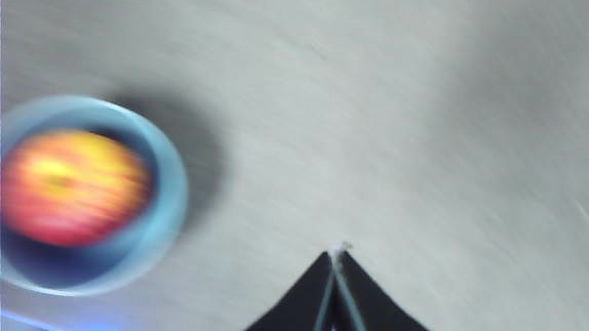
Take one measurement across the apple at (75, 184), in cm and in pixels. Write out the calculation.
Physical span ~ 6.9 cm
Endpoints: (75, 130), (75, 245)
Apparent span = 245 - 130 = 115 px
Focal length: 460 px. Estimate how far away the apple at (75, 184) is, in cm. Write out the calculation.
Distance from the camera = focal length * physical span / apparent span = 460 * 6.9 / 115 = 27.6 cm
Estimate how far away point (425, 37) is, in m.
0.363
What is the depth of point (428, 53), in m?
0.362
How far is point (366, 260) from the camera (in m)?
0.346
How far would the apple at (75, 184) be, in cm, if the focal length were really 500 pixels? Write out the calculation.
Distance from the camera = focal length * physical span / apparent span = 500 * 6.9 / 115 = 30.0 cm
